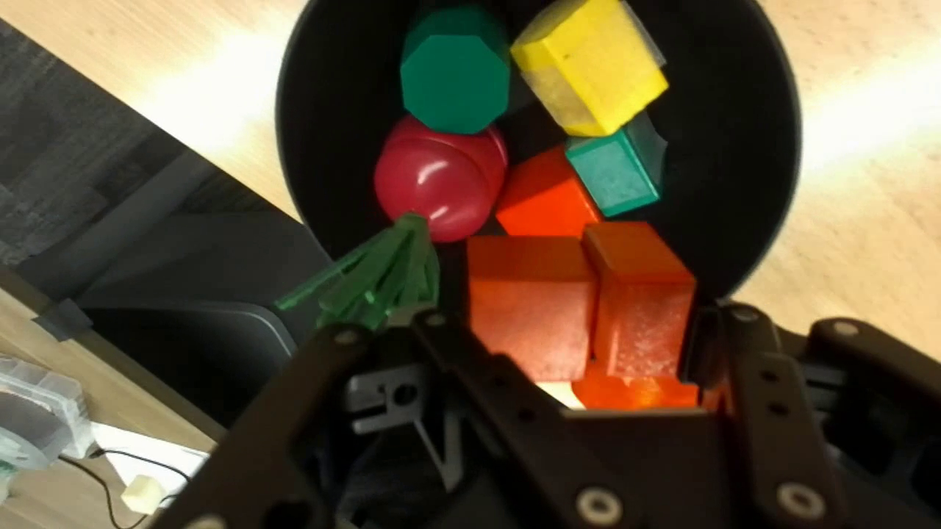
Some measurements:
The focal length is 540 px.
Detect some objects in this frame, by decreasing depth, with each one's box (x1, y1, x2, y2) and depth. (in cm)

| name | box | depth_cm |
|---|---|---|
| clear plastic container | [0, 357, 94, 458] | 80.3 |
| red toy radish | [374, 115, 508, 242] | 21.1 |
| teal block | [566, 112, 667, 217] | 19.9 |
| teal block | [400, 5, 511, 134] | 18.9 |
| black bowl | [276, 0, 801, 310] | 18.6 |
| yellow hexagonal block | [511, 0, 668, 137] | 17.7 |

